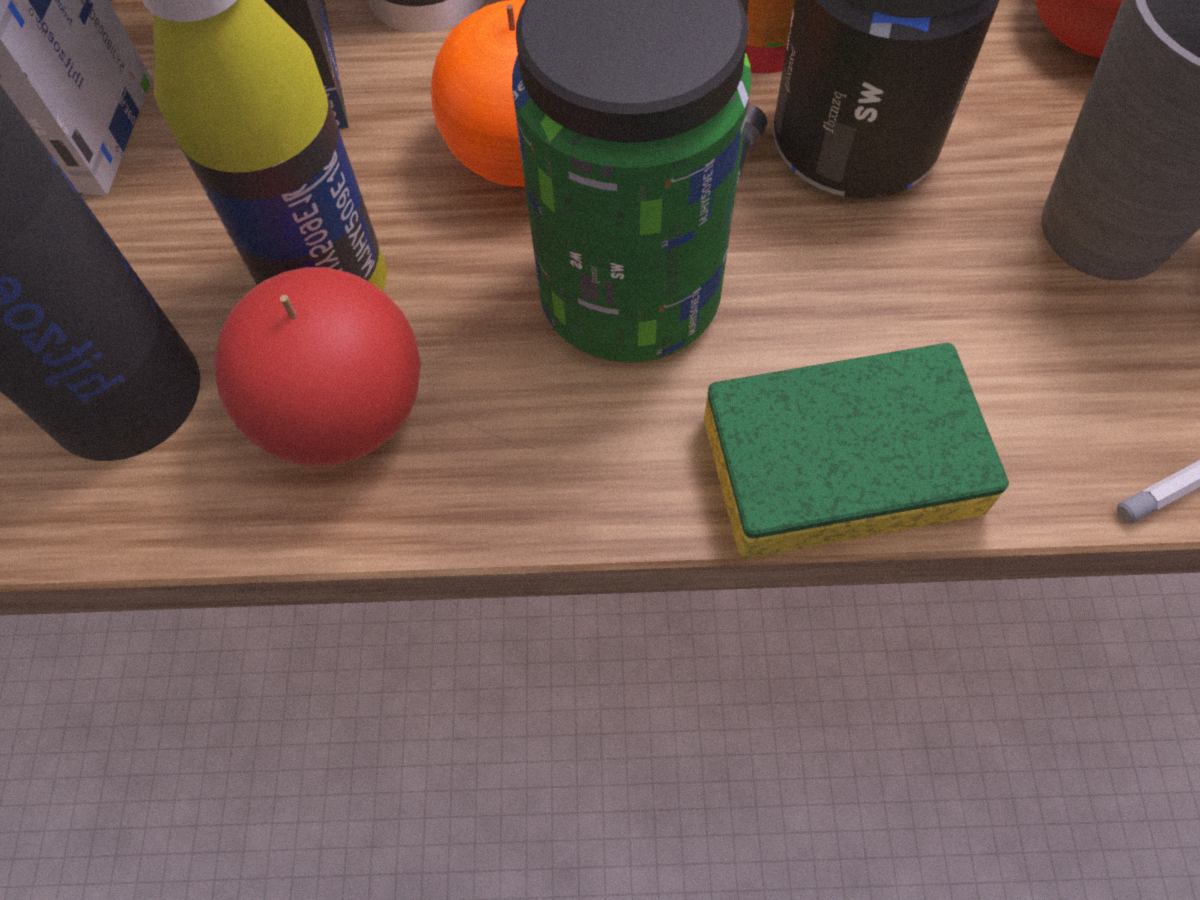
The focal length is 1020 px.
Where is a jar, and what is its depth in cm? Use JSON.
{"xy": [631, 164], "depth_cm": 29.4}
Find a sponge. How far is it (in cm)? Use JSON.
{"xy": [851, 449], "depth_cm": 35.0}
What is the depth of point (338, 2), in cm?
49.1
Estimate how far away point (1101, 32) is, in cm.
42.9
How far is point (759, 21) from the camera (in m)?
0.439
